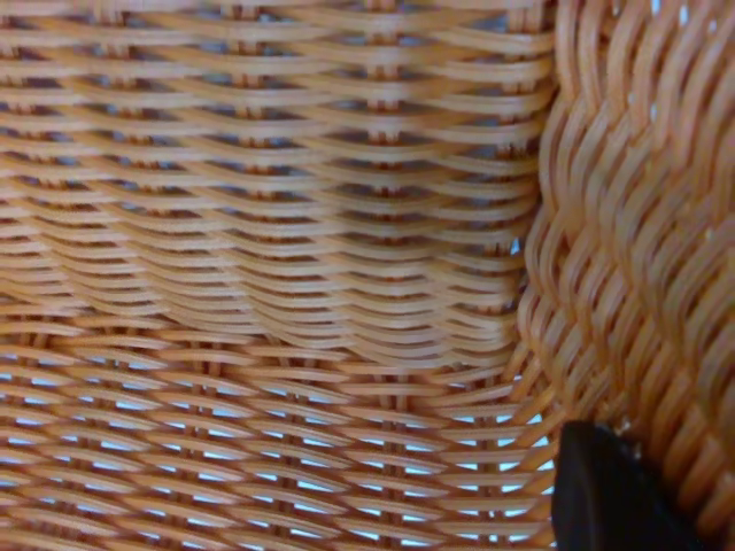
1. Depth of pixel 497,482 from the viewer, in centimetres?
~16.8cm.
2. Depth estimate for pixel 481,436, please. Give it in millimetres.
~172mm.
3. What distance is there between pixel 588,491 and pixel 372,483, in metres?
~0.079m.
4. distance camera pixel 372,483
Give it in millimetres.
~170mm.
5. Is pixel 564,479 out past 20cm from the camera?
No.
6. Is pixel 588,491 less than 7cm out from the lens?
No.
